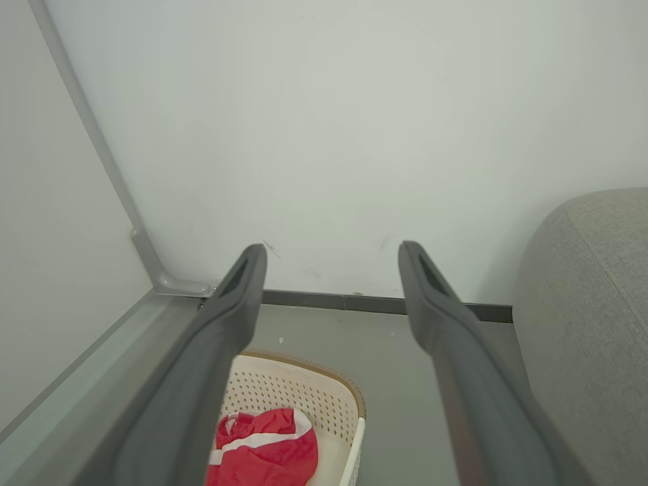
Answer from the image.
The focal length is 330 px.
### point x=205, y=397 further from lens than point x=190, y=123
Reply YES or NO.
NO

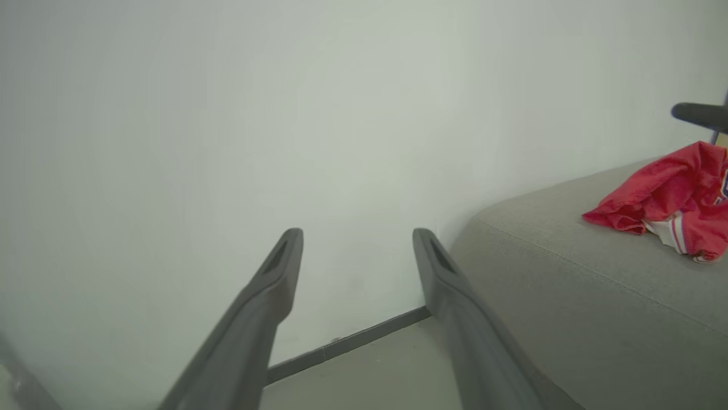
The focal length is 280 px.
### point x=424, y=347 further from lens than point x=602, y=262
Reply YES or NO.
YES

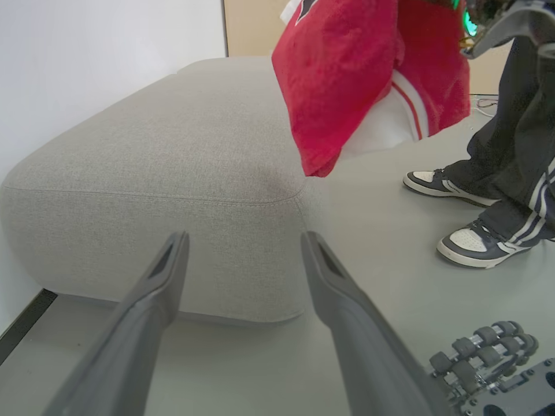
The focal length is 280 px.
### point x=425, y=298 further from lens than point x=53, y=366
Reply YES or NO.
YES

